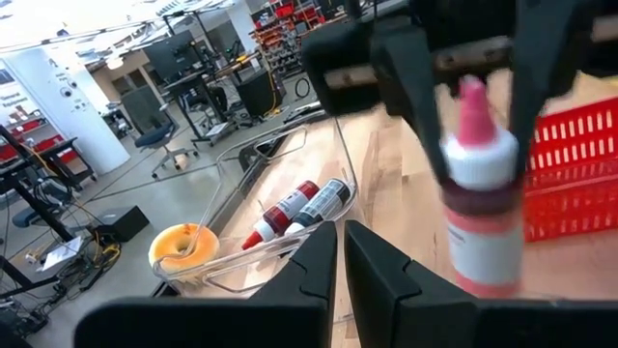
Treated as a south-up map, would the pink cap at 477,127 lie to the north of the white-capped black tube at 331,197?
No
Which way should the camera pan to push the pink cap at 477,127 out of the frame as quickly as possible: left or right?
Left
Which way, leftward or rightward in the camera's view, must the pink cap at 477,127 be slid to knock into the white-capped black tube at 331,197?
Leftward
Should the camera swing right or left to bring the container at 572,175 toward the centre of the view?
Right
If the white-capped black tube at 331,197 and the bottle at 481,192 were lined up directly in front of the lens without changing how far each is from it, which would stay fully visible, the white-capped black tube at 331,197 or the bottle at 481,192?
The bottle
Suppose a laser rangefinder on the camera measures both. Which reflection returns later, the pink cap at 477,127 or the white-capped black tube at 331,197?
The white-capped black tube
